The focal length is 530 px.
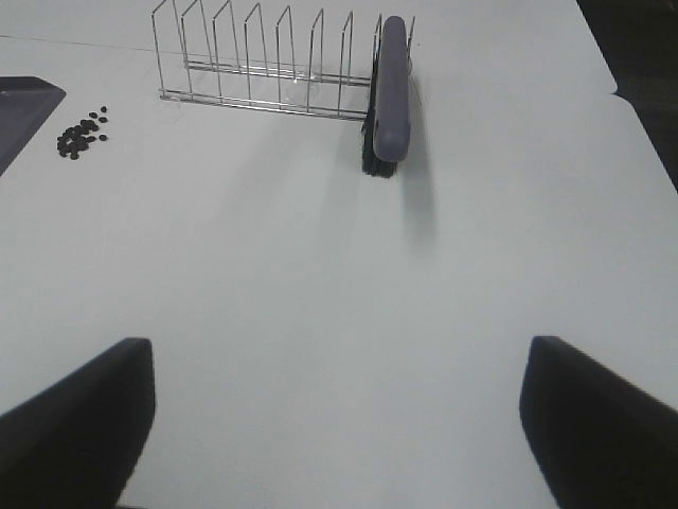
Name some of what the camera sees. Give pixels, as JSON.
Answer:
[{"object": "wire rack", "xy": [265, 64]}]

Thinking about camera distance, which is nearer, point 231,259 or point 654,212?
point 231,259

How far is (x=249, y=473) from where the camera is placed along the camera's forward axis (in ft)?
1.140

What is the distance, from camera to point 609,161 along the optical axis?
60.7 cm

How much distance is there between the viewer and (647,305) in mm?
462

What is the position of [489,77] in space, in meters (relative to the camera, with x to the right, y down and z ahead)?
(0.207, -0.217, 0.732)

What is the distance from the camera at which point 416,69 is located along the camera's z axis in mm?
740

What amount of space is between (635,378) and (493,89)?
1.398ft

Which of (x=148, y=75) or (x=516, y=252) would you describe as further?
(x=148, y=75)

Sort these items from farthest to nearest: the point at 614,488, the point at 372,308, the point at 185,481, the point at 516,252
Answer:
the point at 516,252
the point at 372,308
the point at 185,481
the point at 614,488

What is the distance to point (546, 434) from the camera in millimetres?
111

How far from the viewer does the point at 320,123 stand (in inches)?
25.05

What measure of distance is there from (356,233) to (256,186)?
0.120 metres

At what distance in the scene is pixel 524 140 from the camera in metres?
0.630

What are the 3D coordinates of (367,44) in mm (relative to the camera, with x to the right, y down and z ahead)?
(41, -284, 787)

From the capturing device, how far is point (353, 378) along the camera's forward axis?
1.308ft

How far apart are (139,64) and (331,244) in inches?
16.17

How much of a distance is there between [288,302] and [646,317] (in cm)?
30.3
